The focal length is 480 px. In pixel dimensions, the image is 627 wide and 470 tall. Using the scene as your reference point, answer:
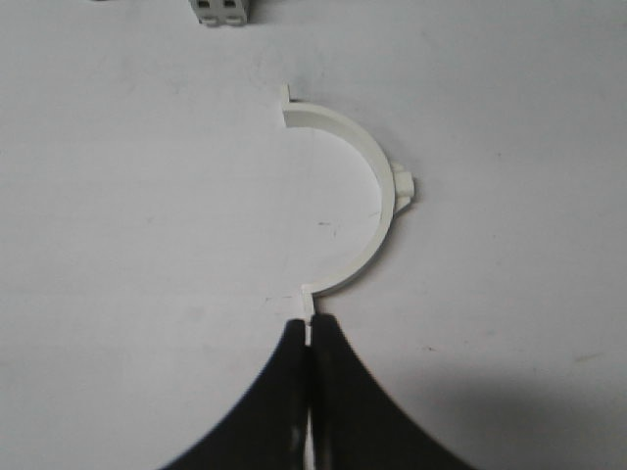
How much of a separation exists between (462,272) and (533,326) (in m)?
0.048

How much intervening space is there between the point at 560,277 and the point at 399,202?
0.337ft

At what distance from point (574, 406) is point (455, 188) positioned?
0.453 feet

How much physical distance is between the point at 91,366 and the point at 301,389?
0.239 meters

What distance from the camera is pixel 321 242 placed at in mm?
298

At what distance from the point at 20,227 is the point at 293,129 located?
7.30 inches

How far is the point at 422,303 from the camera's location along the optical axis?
28.4 centimetres

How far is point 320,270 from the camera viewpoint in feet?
0.961

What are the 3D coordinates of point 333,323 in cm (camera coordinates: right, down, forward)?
(0.5, 2.2, 10.7)

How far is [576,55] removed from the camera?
0.329 metres

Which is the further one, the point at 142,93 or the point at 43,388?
the point at 142,93

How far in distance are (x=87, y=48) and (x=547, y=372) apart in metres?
0.366

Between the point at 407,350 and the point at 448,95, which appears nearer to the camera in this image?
the point at 407,350

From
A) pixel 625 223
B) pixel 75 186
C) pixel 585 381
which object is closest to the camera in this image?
pixel 585 381

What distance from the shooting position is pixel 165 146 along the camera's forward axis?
32.2 cm

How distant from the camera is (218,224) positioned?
304 mm

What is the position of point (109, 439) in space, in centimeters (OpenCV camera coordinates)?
(-11.1, 11.9, 27.0)

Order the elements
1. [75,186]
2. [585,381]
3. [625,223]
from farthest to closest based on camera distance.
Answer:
[75,186]
[625,223]
[585,381]

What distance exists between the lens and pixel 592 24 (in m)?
0.336

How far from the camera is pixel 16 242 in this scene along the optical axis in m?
0.307

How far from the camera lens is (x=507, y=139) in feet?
1.024

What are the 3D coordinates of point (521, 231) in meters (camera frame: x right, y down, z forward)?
(0.128, 0.005, 0.294)

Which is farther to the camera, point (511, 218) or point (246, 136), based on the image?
point (246, 136)
